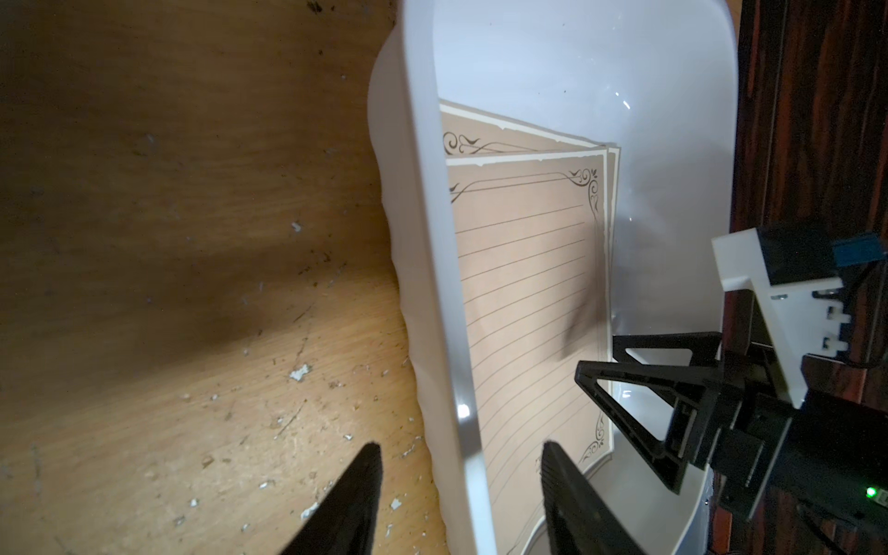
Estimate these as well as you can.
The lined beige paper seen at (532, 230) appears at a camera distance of 8 inches.
